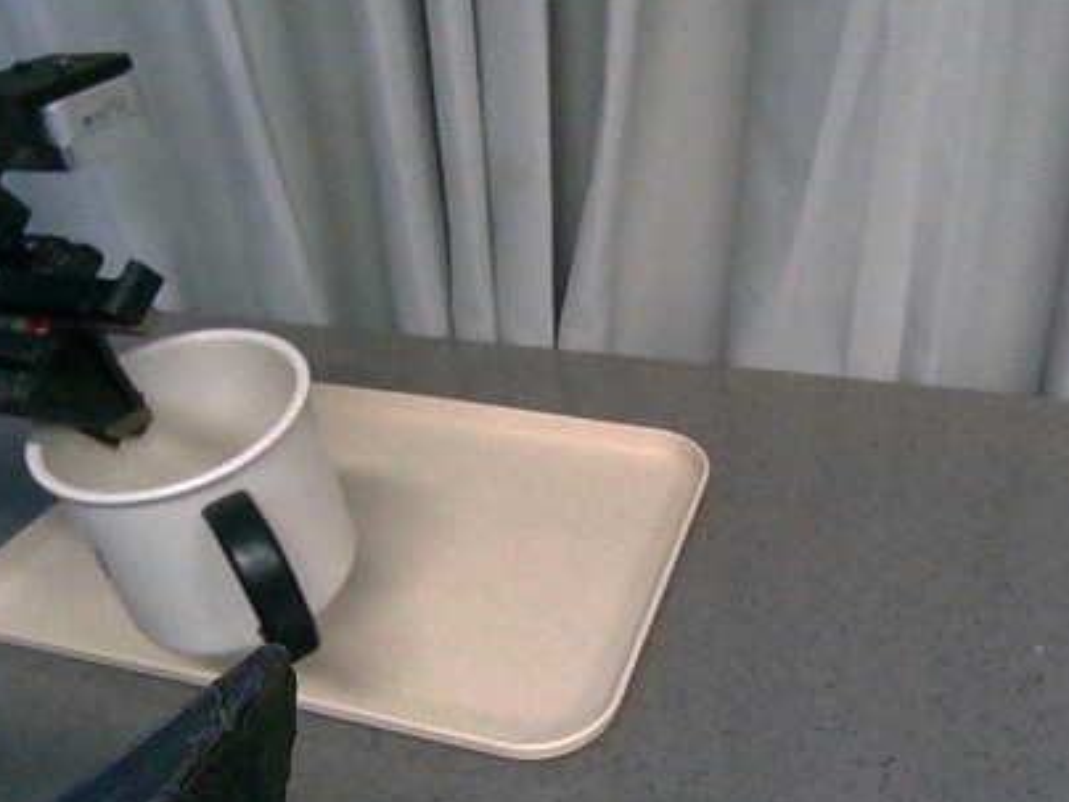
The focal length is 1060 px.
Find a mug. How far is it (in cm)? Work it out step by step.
Location: (213, 514)
Edges: (110, 578), (319, 434)
Size in pixels = √((319 - 110)² + (578 - 434)²) = 254 px
True size ≈ 9.0 cm
Distance = focal length · true size / size in pixels = 1060 · 9.0 / 254 = 37.6 cm
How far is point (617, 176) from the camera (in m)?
0.606
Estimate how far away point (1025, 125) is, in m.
0.559
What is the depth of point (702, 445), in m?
0.586
